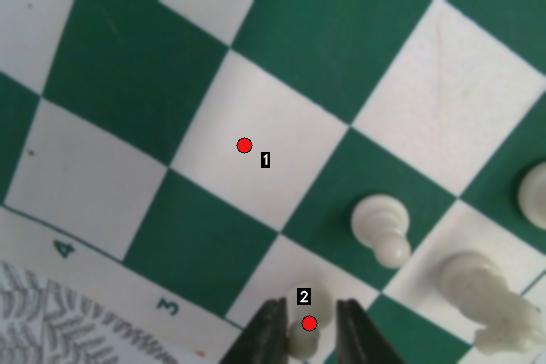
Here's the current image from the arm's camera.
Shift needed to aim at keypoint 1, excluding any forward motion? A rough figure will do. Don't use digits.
left: nineteen millimetres, up: forty-three millimetres
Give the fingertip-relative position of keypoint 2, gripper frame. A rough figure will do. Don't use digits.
left: one millimetre, down: zero millimetres, back: two millimetres
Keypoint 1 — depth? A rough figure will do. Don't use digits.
ninety-six millimetres
